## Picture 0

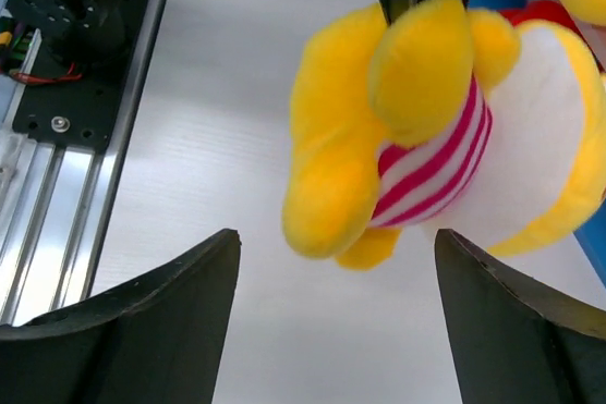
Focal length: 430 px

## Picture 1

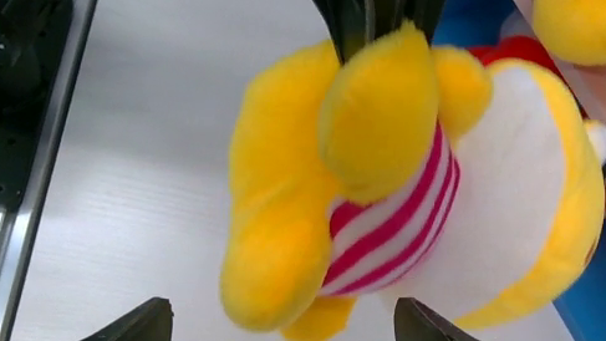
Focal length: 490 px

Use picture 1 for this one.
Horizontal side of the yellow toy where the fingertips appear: left
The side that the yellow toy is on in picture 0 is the right.
